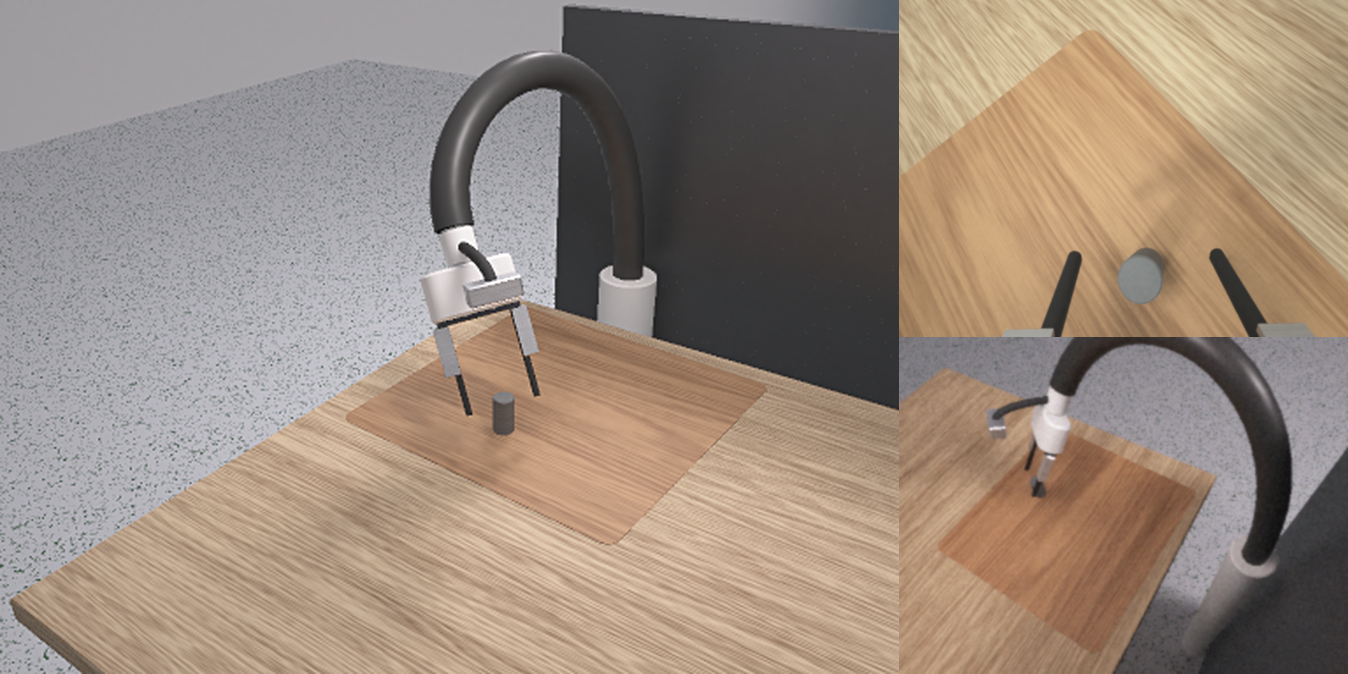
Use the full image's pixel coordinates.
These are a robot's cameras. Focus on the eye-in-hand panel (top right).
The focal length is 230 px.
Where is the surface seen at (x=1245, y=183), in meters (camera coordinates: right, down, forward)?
(0.095, 0.012, 0.178)

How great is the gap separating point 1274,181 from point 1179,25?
16.9 cm

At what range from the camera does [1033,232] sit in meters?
0.20

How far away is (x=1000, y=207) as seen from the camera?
0.21 metres

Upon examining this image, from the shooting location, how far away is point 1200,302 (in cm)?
16.5

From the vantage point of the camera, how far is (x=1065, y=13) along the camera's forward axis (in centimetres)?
25.2

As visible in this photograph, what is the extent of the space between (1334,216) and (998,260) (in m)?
0.27

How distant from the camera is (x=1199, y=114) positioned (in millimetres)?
199

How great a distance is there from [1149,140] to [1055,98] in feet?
0.34

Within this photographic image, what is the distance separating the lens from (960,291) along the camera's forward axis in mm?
200

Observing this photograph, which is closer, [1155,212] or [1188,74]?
[1155,212]

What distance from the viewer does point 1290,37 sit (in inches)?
7.90

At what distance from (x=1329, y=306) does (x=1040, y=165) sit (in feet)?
0.80

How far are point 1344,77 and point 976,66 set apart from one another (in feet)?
1.15

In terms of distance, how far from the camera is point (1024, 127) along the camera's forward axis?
0.744ft

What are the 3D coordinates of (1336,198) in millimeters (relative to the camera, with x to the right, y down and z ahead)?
(157, 22, 165)

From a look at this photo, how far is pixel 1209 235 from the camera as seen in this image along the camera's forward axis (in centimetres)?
17.4

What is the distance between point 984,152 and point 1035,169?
0.06 metres

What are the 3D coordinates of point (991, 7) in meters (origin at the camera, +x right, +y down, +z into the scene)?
(-0.153, -0.187, 0.275)
